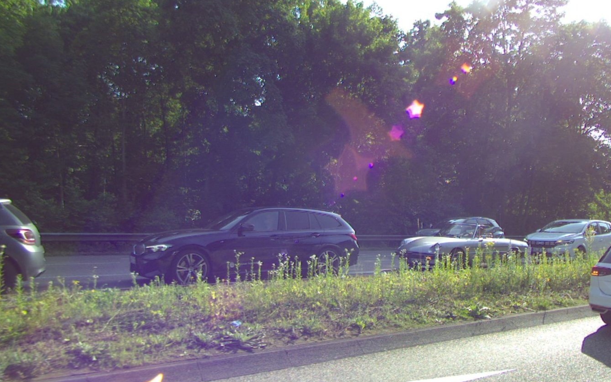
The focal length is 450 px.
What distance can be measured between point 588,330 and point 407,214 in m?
22.5

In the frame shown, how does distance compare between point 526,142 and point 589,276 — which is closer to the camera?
point 589,276

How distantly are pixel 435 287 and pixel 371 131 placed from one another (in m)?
19.5

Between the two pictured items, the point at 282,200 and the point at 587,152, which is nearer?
the point at 282,200

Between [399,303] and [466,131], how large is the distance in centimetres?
2645

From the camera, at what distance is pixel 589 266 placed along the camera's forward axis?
19.8ft

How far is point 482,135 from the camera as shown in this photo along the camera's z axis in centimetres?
3181

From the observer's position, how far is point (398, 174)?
2482 cm

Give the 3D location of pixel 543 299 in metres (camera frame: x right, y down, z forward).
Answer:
(4.27, 1.87, 7.93)

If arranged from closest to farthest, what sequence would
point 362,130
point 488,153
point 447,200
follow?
point 362,130
point 447,200
point 488,153

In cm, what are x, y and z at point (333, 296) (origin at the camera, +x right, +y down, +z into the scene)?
(42, 152, 663)

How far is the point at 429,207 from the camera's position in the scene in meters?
29.9

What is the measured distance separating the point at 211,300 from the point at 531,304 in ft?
18.1

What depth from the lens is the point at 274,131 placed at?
70.2 ft

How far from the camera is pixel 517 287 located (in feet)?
28.6

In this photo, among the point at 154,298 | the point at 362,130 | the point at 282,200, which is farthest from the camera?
the point at 362,130

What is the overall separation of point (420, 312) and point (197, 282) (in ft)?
11.0

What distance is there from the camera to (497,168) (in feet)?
104

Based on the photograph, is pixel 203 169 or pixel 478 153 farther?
pixel 478 153

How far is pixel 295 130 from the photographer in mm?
24426

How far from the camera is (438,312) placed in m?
6.70

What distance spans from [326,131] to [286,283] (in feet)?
60.4

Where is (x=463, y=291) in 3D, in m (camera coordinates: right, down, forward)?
(2.76, 1.70, 7.77)
